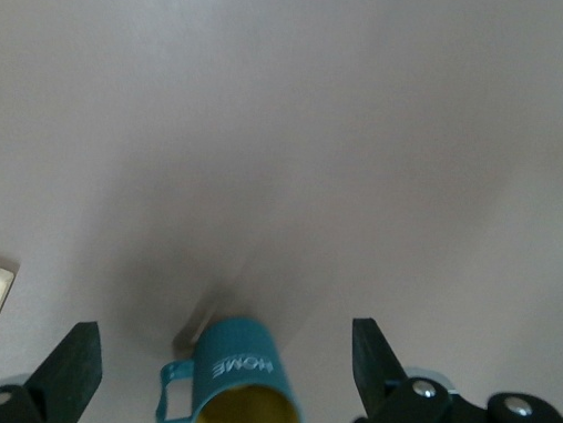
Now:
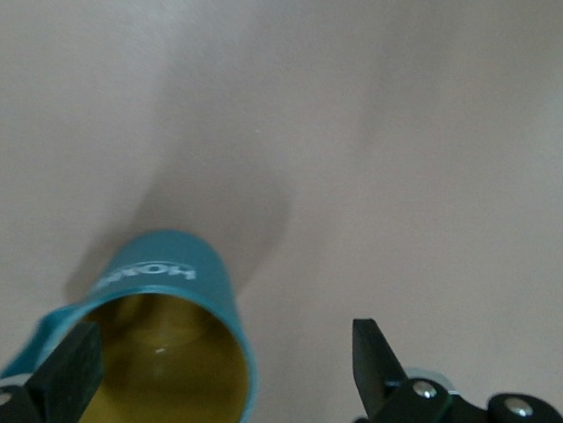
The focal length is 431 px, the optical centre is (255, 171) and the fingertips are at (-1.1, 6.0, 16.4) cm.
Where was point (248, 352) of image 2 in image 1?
[298, 403]
